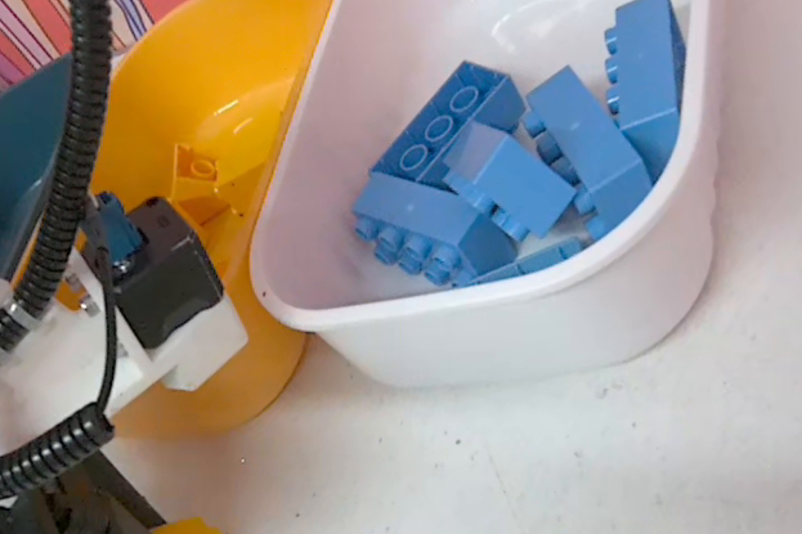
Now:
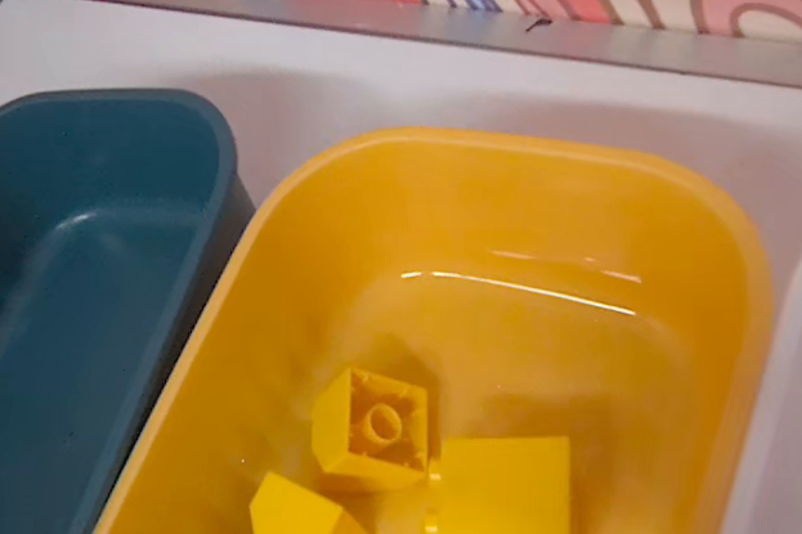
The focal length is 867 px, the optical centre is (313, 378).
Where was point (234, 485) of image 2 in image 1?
hidden
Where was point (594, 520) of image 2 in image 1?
hidden
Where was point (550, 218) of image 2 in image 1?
[271, 25]
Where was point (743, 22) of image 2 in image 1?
out of view
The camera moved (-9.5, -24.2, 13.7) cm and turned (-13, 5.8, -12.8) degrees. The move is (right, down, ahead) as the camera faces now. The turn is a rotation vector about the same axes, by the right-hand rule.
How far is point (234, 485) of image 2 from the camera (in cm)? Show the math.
Match in image 1: hidden, so can't triangulate
Depth by eye: about 31.0 cm
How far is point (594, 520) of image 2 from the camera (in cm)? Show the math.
Match in image 1: hidden, so can't triangulate
Depth by eye: about 27.4 cm
